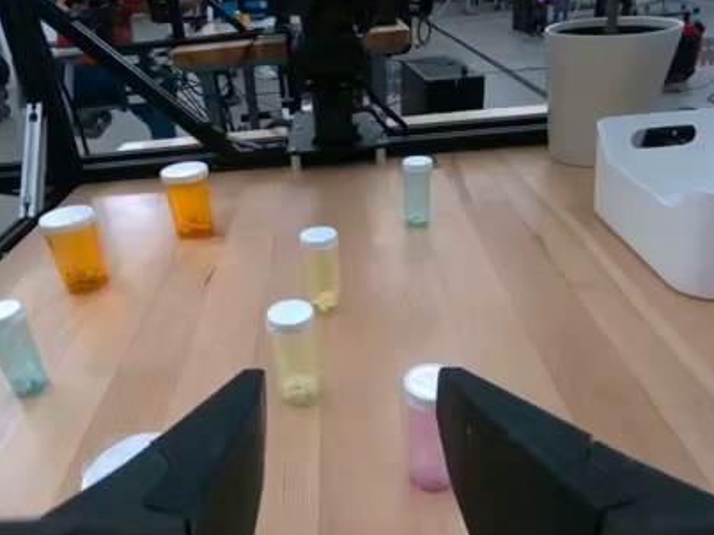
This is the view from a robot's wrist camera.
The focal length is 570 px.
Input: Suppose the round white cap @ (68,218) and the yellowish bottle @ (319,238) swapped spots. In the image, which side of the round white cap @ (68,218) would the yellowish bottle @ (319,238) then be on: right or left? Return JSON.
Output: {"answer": "left"}
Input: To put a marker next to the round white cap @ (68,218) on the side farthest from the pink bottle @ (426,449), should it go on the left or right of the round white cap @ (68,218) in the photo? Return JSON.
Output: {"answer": "left"}
